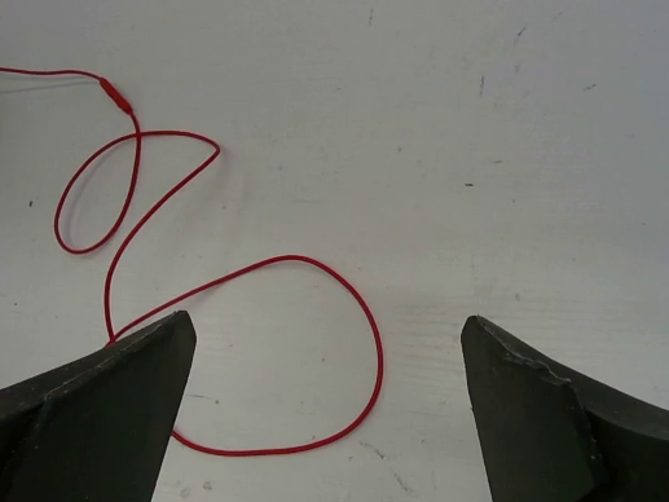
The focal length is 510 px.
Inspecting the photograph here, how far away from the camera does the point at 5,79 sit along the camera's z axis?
0.486 meters

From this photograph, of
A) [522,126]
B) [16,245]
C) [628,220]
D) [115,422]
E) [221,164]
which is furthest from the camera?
[16,245]

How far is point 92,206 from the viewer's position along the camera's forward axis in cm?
39.6

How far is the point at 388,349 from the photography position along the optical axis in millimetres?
283

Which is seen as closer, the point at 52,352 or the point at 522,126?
the point at 522,126

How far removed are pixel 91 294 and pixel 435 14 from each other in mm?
311

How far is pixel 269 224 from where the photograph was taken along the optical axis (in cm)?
33.6

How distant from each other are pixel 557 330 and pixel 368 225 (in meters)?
0.123

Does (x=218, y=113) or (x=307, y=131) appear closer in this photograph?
(x=307, y=131)

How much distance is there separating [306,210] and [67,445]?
0.836ft

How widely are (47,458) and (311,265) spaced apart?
0.790ft

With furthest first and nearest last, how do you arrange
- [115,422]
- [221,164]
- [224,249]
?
1. [221,164]
2. [224,249]
3. [115,422]

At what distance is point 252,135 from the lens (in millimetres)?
366

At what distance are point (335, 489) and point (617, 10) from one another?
32.5 cm

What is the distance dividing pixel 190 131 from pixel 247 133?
50 millimetres

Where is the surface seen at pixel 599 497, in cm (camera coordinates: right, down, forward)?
(3.7, 3.5, 6.8)

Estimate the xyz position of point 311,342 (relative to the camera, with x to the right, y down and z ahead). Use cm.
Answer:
(-1.4, 5.4, 30.0)

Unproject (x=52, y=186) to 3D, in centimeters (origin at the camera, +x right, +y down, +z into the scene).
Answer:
(-22.9, -5.2, 41.8)

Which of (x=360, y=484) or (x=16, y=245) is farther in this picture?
(x=16, y=245)

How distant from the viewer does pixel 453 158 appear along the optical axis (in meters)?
0.309

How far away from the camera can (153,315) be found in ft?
1.128

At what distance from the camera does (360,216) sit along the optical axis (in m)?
0.316

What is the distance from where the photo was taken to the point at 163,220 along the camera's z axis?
1.205 ft
